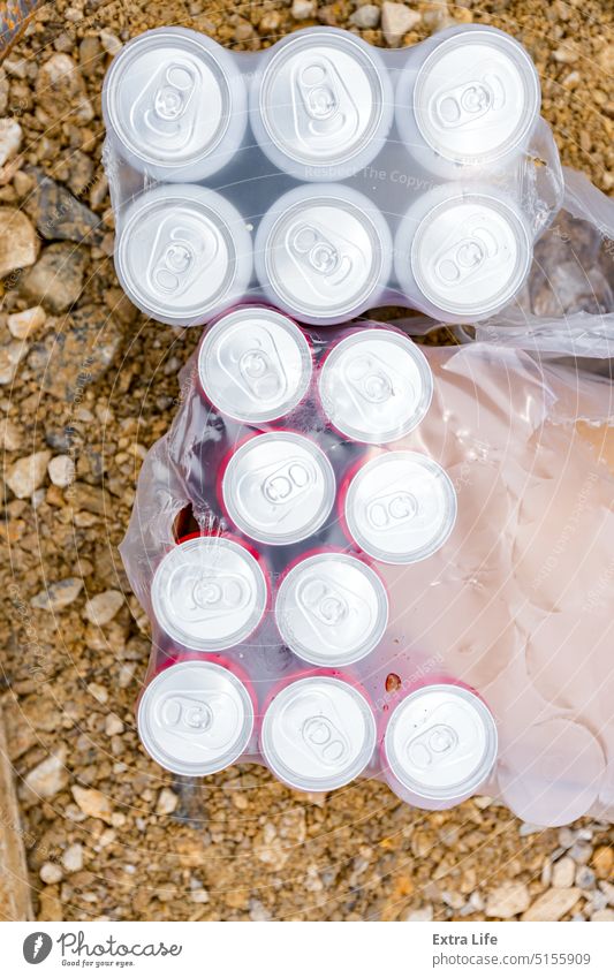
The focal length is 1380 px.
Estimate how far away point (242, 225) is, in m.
0.61
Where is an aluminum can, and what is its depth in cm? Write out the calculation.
Pixel: (175, 105)
Edge pixels: (149, 31), (201, 179)
Size in pixels = √((201 − 149)² + (179 − 31)²) = 157 px
Physical size ≈ 6.8 cm
Distance = focal length × physical size / size in pixels = 1380 × 6.8 / 157 = 59.8 cm
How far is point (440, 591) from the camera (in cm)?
64.5
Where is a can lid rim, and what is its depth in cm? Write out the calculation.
Pixel: (128, 63)
Edge pixels: (154, 31), (177, 168)
Size in pixels = √((177 − 154)² + (168 − 31)²) = 139 px
Physical size ≈ 6.0 cm
Distance = focal length × physical size / size in pixels = 1380 × 6.0 / 139 = 59.6 cm
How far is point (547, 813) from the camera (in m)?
0.66
